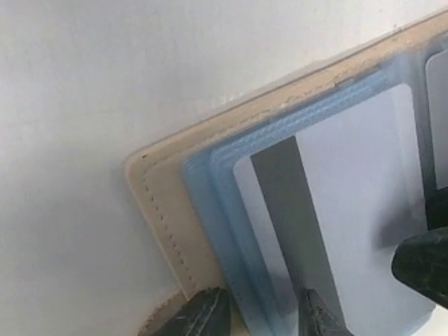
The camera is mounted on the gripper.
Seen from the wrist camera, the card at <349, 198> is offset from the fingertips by 25 mm to the right.
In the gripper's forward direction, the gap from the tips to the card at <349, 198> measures 26 mm.
